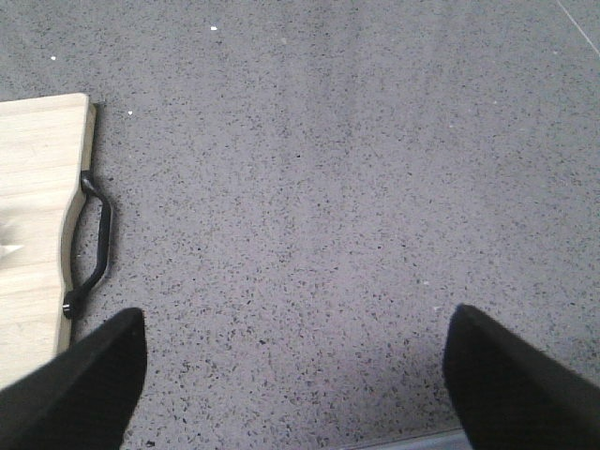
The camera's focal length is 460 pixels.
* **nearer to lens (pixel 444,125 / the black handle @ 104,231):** black handle @ 104,231
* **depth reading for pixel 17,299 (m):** 0.292
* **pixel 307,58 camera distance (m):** 0.435
